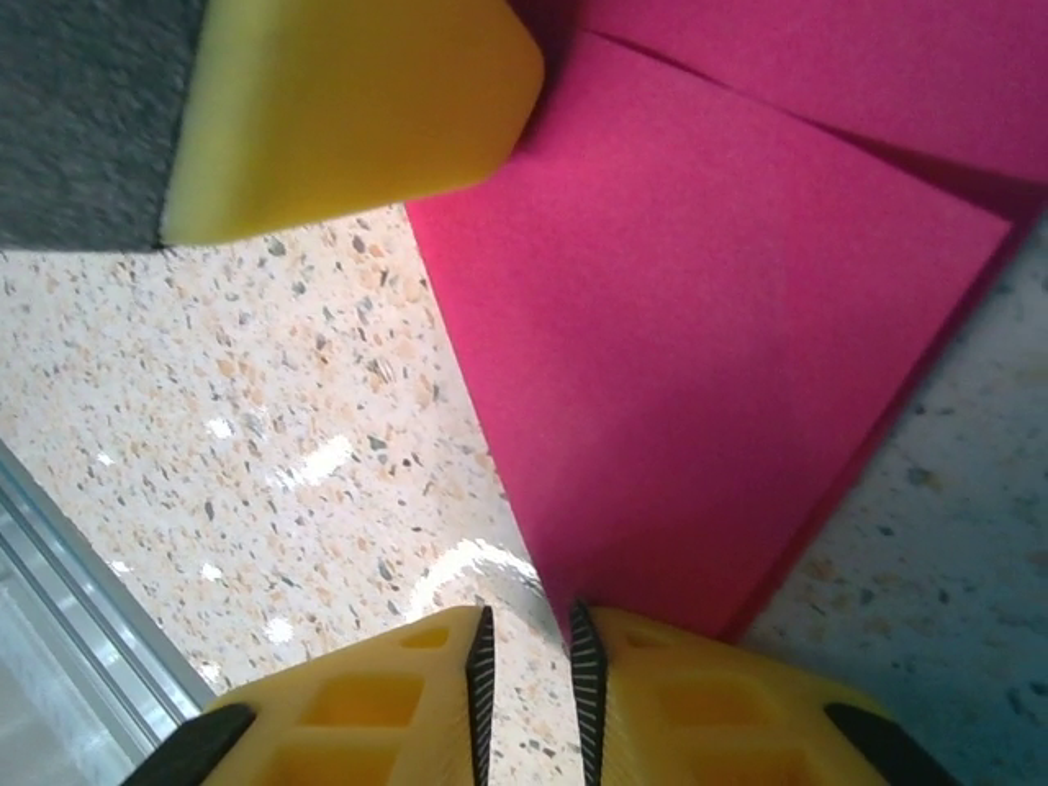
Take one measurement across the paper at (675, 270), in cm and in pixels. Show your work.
Real size ≈ 6.2 cm
Opposite edges: (517, 521), (777, 111)
Size in pixels = sqrt((777 - 517)^2 + (521 - 111)^2) = 485 px
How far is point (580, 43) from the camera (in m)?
0.070
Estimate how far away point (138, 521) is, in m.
0.177
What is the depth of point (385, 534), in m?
0.116
